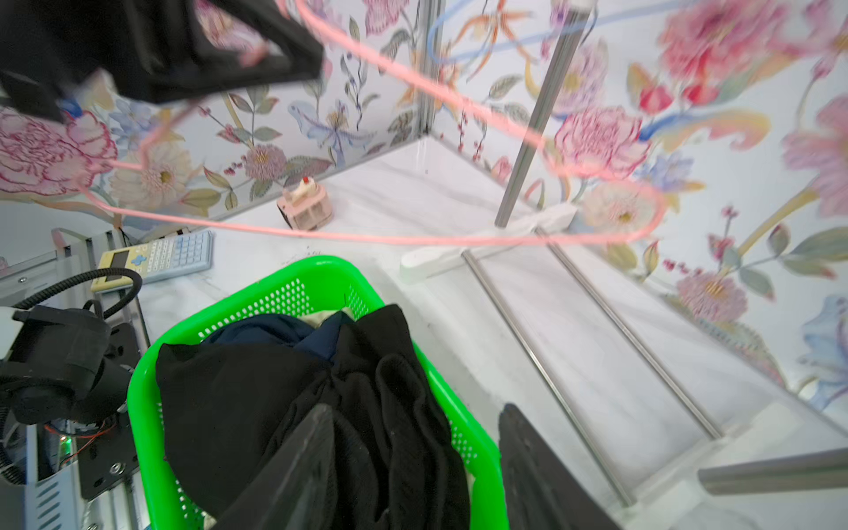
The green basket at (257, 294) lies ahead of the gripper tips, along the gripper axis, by 0.256 m.
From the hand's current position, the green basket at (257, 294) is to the left.
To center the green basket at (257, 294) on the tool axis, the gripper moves 0.205 m to the left and 0.126 m down.
